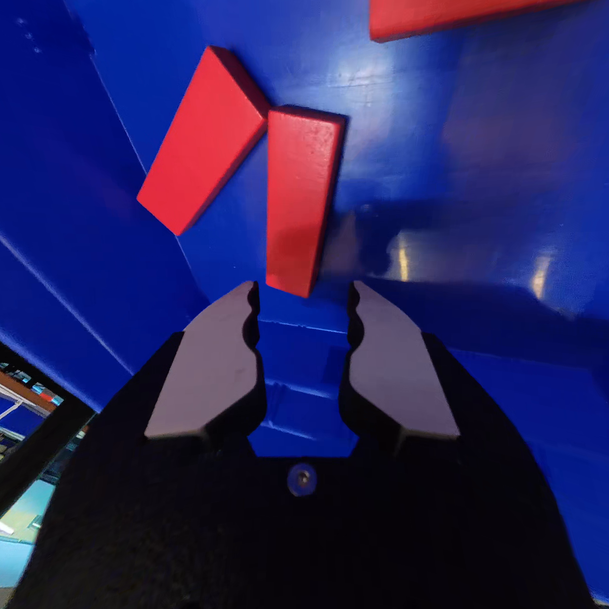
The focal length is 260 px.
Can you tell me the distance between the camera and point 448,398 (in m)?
0.07

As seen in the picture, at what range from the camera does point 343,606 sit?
3.6 centimetres

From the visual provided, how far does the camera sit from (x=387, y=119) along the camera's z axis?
0.10 meters

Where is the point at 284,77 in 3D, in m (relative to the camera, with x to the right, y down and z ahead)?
(-0.008, -0.092, 0.104)

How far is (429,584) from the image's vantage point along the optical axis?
3.8 centimetres

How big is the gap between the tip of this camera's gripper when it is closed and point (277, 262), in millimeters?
21

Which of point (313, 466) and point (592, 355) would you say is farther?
point (592, 355)

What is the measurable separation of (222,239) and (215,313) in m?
0.09

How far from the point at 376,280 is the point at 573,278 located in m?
0.09

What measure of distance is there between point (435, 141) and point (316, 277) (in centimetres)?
8.8

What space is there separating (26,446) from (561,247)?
0.59 meters

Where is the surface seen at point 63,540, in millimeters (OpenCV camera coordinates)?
(-42, 41, 45)

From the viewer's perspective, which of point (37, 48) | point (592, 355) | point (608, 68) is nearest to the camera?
point (608, 68)

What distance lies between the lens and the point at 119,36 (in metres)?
0.11

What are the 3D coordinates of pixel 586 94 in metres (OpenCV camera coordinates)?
(0.091, -0.068, 0.083)

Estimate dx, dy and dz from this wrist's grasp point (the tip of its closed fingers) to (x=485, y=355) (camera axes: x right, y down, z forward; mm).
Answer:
(117, 43, 22)

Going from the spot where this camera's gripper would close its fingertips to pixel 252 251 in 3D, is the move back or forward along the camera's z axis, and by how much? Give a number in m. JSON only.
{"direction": "forward", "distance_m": 0.024}

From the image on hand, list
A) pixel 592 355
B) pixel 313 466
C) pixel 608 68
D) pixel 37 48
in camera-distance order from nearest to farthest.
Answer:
1. pixel 313 466
2. pixel 608 68
3. pixel 37 48
4. pixel 592 355

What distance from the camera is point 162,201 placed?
0.472 feet

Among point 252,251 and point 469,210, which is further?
point 252,251

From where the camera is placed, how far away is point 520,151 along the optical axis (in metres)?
0.10

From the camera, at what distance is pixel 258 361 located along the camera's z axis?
0.08 metres

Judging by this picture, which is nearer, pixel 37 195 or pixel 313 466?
pixel 313 466

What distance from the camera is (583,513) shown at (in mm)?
110

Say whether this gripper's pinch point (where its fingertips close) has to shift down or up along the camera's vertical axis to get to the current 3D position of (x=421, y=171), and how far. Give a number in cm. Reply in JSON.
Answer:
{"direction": "up", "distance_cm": 4.7}

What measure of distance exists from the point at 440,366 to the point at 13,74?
0.619 feet
